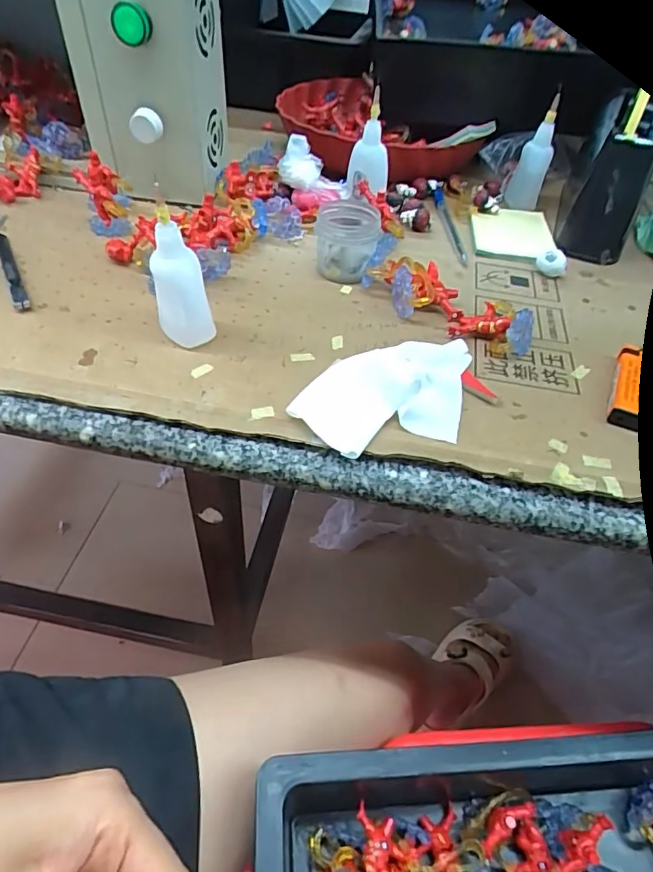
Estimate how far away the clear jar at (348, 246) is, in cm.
42.6
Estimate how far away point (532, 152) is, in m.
0.49
